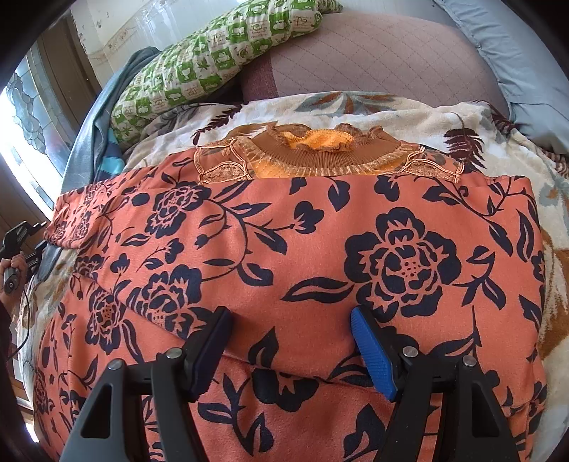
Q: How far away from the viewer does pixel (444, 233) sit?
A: 0.118m.
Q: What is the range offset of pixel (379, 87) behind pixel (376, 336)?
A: 0.220m.
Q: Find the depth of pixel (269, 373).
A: 0.095m.
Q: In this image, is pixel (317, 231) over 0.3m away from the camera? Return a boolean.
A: False
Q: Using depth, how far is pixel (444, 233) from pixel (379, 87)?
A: 0.320m.
